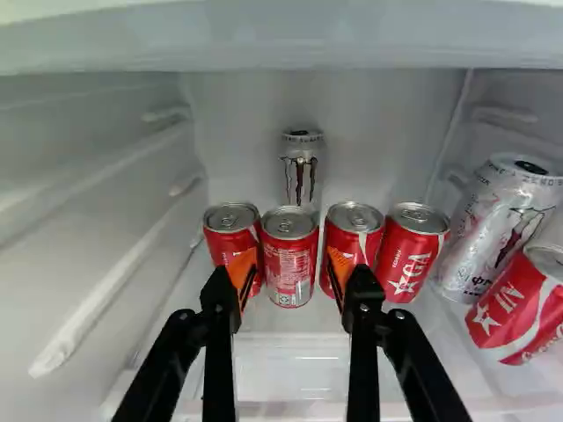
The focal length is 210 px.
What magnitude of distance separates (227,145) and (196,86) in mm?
83

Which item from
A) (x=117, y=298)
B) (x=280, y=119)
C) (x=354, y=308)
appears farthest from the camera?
(x=280, y=119)

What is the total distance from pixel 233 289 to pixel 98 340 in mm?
128

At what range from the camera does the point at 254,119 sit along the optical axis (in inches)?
11.80

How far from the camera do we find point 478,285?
21.2cm

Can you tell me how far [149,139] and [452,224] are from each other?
0.330 metres

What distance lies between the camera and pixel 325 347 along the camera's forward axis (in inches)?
14.19

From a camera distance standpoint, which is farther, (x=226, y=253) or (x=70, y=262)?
(x=226, y=253)

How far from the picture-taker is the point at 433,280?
9.84 inches

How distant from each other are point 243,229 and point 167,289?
0.140 meters

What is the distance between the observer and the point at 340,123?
0.979 ft

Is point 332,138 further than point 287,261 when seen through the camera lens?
Yes

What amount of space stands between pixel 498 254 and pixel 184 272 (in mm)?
353

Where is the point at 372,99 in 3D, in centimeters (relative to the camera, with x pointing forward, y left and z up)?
(28.1, -11.1, 16.2)

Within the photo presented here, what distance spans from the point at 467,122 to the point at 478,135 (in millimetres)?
26

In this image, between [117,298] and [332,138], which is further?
[332,138]

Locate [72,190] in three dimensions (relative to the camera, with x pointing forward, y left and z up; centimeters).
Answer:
(14.1, 15.0, 2.1)

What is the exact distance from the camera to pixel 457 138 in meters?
0.291

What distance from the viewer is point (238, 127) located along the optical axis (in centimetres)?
30.6

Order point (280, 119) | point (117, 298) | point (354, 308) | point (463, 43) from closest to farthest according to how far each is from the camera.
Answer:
point (463, 43) < point (354, 308) < point (117, 298) < point (280, 119)

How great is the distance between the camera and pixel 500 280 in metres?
0.177

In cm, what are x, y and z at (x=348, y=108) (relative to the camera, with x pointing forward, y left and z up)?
(28.8, -8.1, 15.4)

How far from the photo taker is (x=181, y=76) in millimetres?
273
